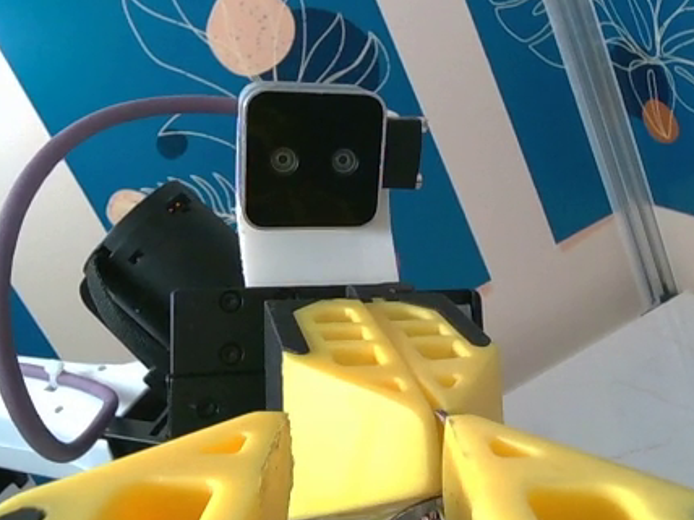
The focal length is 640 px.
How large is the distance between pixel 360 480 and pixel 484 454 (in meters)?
0.05

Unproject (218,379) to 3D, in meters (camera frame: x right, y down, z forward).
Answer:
(-0.037, 0.034, 0.186)

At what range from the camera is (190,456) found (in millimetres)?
78

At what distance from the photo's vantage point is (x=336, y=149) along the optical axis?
188 mm

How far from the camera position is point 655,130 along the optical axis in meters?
0.80

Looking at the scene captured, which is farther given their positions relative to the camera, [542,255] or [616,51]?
[542,255]

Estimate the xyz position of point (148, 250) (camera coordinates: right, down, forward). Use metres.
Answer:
(-0.078, -0.004, 0.253)

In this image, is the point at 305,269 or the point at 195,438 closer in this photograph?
the point at 195,438

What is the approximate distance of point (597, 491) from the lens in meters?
0.07

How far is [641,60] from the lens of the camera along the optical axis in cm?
75.0

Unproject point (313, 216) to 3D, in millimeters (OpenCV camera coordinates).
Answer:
(-10, -13, 193)

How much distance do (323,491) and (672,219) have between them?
2.834 ft

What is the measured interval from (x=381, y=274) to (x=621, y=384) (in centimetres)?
68.6

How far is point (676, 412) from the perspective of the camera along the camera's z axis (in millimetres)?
713

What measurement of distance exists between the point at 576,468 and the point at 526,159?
82.7 centimetres

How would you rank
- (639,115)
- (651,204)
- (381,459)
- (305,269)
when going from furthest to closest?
1. (651,204)
2. (639,115)
3. (305,269)
4. (381,459)

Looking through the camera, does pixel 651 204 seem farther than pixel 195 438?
Yes

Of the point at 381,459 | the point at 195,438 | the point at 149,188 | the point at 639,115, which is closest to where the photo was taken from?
the point at 195,438

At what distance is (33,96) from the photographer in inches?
27.44

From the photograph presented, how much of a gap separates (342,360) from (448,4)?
0.73m

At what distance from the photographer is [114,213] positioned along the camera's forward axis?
0.75m

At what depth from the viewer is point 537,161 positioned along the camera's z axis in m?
0.86

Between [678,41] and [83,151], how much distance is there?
68.0 centimetres
